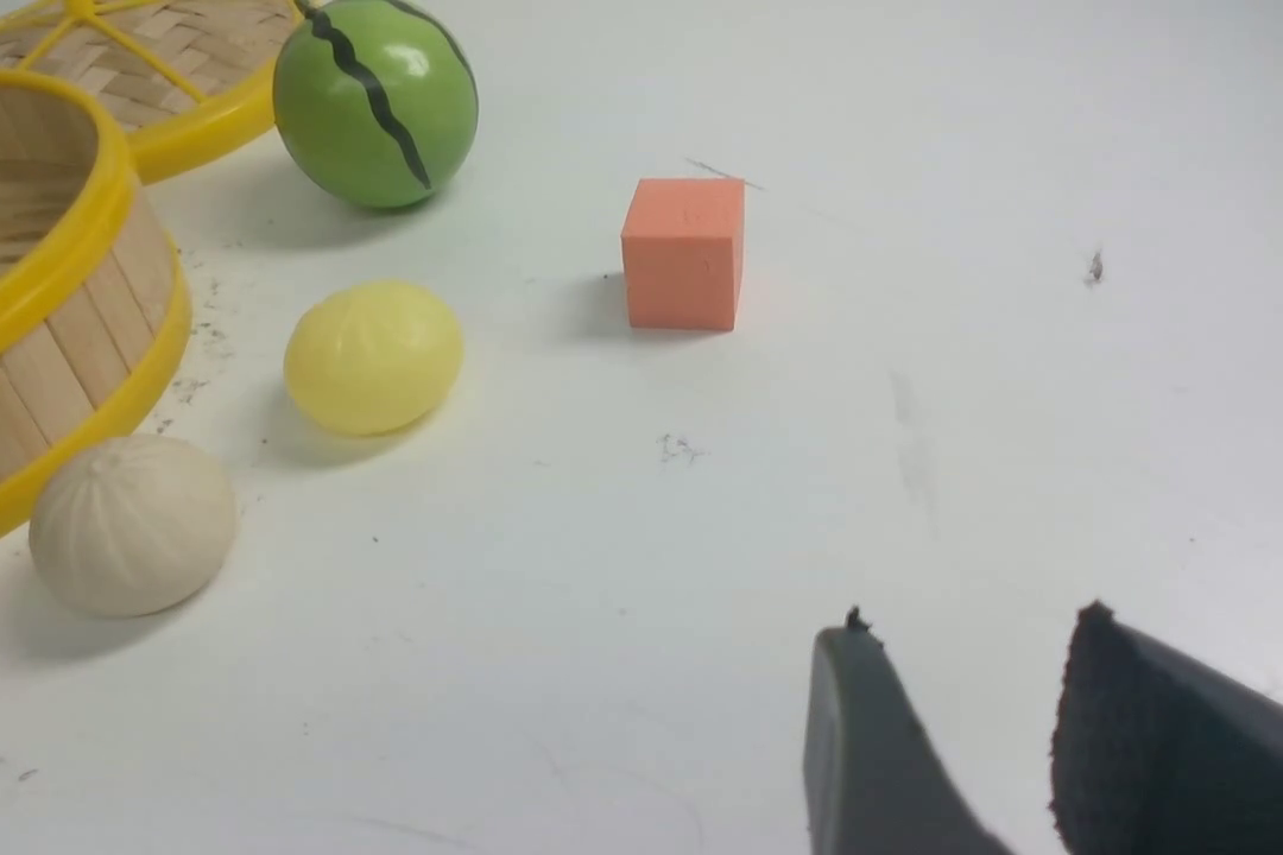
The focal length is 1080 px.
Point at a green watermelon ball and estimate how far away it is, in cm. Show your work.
Location: (377, 102)
Edge pixels: (275, 103), (478, 103)
Apparent span = 478 − 275 = 203 px
Real span ≈ 7.1 cm
Distance from the camera = focal length × real span / apparent span = 1080 × 7.1 / 203 = 37.8 cm
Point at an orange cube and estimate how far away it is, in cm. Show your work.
Location: (683, 229)
Edge pixels: (680, 328), (683, 180)
Apparent span = √((683 − 680)² + (328 − 180)²) = 148 px
Real span ≈ 4.5 cm
Distance from the camera = focal length × real span / apparent span = 1080 × 4.5 / 148 = 32.8 cm
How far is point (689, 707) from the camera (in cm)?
24.3
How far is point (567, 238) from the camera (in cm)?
39.1
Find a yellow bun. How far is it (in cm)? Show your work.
Location: (377, 342)
Edge pixels: (286, 387), (459, 330)
Apparent span = √((459 − 286)² + (387 − 330)²) = 182 px
Real span ≈ 5.3 cm
Distance from the camera = focal length × real span / apparent span = 1080 × 5.3 / 182 = 31.5 cm
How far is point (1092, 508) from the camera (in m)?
0.265
